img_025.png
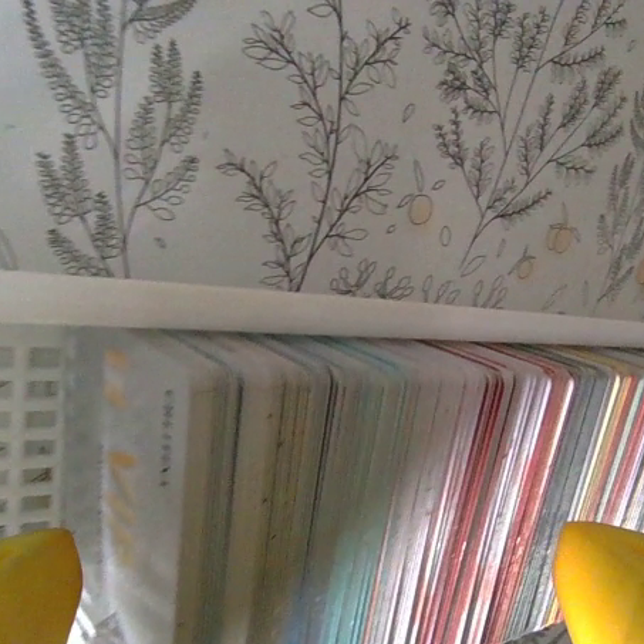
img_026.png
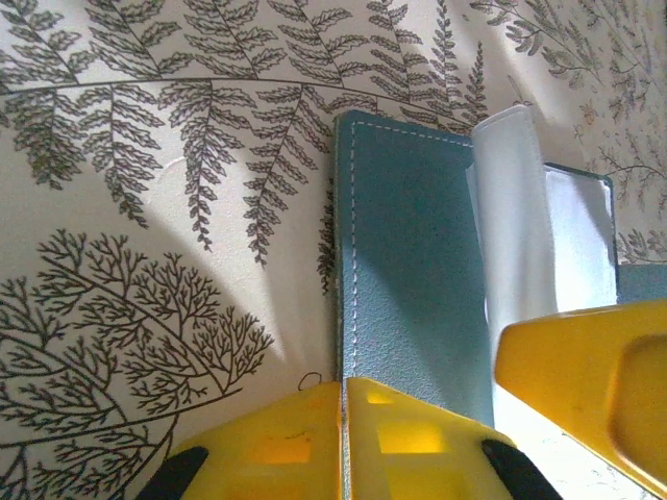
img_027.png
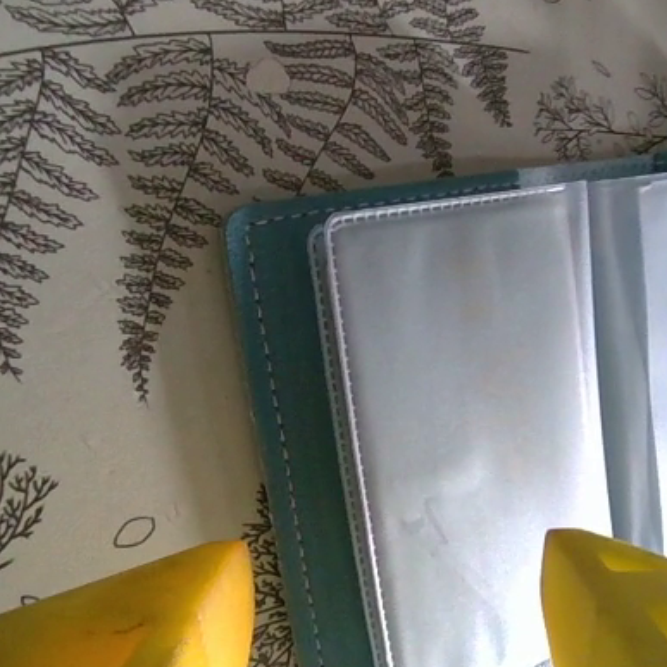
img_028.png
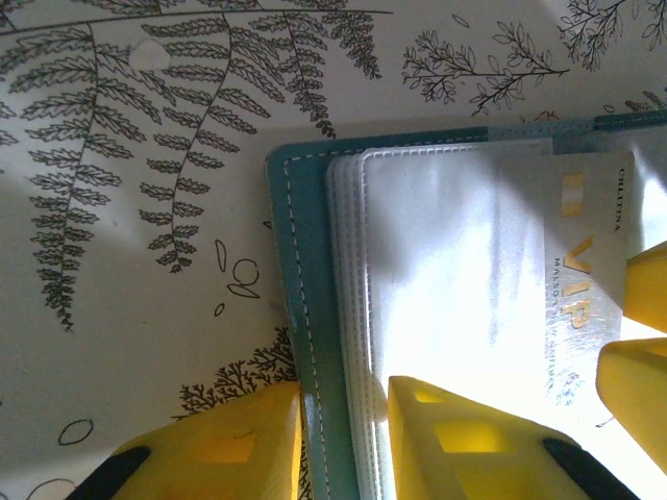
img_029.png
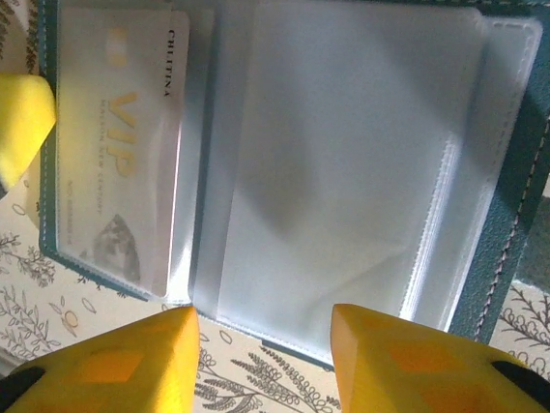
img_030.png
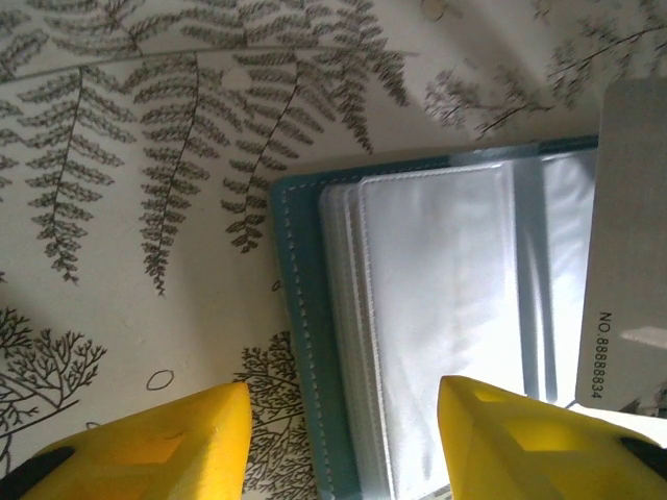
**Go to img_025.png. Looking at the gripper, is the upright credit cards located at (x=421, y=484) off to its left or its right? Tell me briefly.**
Looks like right.

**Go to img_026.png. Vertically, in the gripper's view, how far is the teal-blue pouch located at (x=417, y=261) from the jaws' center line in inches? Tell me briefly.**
0.8in up in the wrist view.

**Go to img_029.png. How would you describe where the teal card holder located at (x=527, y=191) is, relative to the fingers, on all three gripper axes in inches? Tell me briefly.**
Shift 2.2in right, 1.4in up and 0.1in forward.

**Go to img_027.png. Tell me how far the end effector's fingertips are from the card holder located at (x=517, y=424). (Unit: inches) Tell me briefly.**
Something like 1.7in.

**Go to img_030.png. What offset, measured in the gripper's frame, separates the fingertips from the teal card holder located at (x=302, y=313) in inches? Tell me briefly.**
The move is 0.4in left, 0.5in up and 0.7in forward.

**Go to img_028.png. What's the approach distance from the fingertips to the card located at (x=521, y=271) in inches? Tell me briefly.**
The card located at (x=521, y=271) is 1.0in ahead.

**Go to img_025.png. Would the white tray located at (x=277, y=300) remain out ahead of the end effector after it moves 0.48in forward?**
Yes

